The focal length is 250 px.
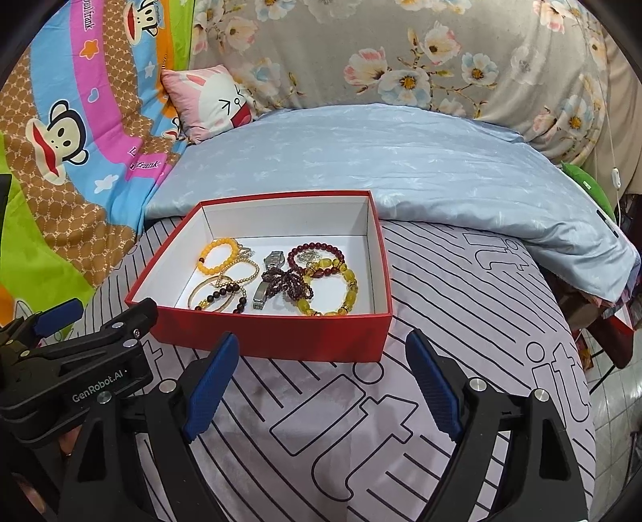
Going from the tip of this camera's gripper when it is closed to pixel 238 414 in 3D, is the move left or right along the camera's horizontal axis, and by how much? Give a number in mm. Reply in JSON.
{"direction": "left", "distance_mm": 68}

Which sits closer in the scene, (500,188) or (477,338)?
(477,338)

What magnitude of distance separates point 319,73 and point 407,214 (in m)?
0.875

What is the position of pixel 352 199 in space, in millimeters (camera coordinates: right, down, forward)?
(37, -86, 293)

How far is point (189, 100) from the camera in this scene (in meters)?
0.642

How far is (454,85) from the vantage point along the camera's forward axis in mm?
701

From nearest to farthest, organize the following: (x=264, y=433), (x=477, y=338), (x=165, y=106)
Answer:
1. (x=264, y=433)
2. (x=477, y=338)
3. (x=165, y=106)

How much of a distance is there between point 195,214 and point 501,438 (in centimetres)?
41.2

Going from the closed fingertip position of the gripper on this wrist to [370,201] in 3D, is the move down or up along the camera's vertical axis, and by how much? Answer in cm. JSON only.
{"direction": "up", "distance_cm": 11.5}

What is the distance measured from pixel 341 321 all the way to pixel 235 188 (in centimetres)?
32.7

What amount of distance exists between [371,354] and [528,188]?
53.3cm

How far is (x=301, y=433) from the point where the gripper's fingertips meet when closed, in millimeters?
90

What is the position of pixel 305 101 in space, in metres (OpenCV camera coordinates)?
(-0.075, -0.736, 0.904)

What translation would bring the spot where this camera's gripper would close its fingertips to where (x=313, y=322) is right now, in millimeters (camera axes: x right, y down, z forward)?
(-7, -3, 28)

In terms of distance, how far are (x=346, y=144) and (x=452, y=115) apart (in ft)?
2.275

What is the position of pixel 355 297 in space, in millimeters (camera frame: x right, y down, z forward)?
(33, 27, 244)

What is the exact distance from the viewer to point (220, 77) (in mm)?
722

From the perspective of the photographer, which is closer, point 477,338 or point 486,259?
point 477,338

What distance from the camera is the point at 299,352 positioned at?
0.622ft

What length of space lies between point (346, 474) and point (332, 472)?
1.0 centimetres

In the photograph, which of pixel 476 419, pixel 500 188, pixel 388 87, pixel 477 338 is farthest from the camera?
pixel 388 87

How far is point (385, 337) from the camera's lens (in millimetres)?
169

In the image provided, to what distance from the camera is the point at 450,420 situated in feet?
0.201

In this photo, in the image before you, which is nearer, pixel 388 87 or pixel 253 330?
pixel 253 330

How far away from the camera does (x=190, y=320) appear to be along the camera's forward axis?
170 mm

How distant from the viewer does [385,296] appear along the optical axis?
17.6 centimetres

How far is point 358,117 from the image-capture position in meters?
0.786
